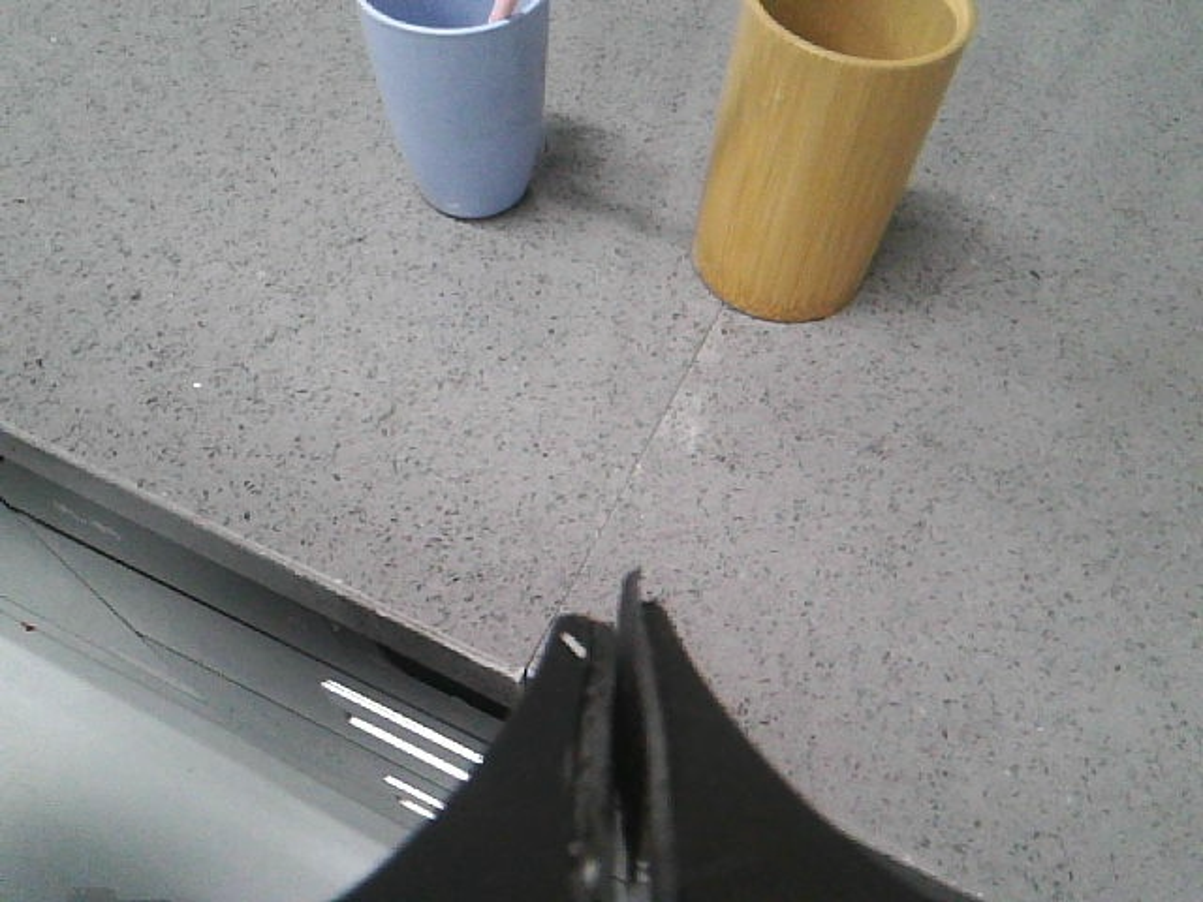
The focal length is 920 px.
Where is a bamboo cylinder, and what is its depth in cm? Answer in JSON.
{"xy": [833, 93], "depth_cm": 31.5}
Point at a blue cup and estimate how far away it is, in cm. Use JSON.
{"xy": [461, 79], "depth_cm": 36.3}
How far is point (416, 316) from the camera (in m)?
0.408
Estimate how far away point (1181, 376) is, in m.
0.406
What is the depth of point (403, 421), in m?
0.376
